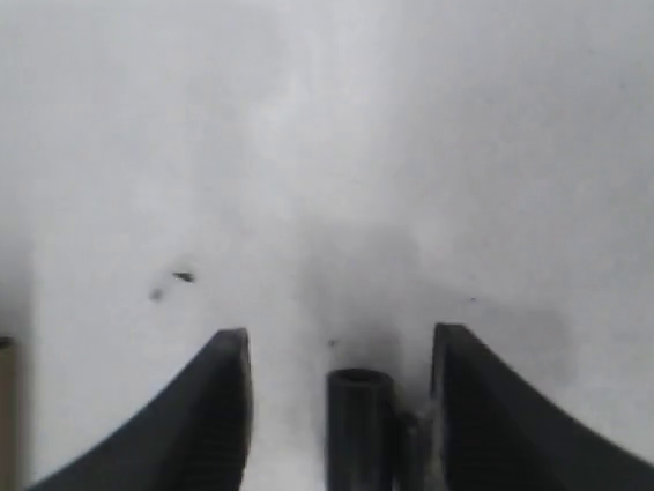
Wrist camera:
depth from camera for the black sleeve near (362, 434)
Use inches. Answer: 5.5in
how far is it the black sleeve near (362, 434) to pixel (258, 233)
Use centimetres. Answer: 5.7cm
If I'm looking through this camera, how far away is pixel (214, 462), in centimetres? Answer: 9.1cm
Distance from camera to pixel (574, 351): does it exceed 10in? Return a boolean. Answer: false
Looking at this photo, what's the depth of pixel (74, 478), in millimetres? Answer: 69mm
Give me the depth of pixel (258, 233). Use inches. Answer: 6.1in
